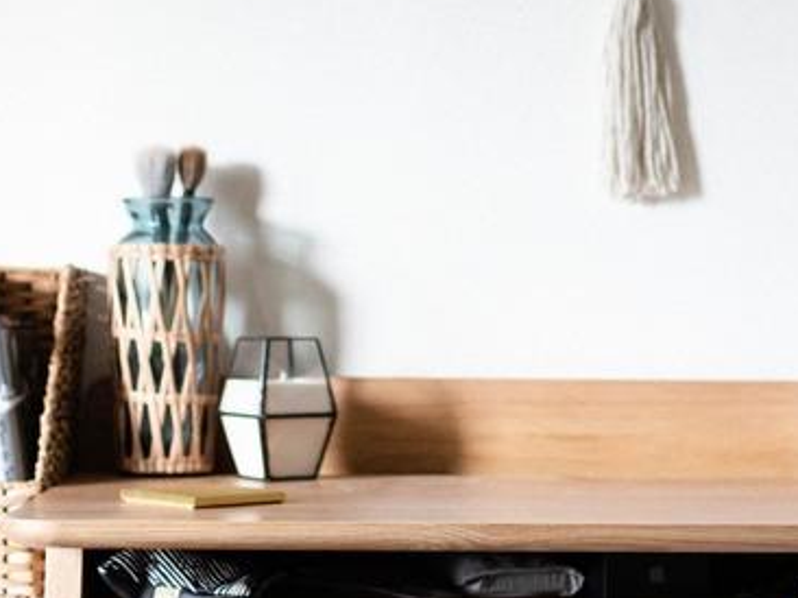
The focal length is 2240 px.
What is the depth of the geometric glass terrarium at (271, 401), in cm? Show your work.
Edge pixels: (277, 336), (277, 483)
True size ≈ 15.0 cm
Size in pixels = 483 - 336 = 147 px
Depth = focal length * true size / size in pixels = 2240 * 15.0 / 147 = 228.6 cm
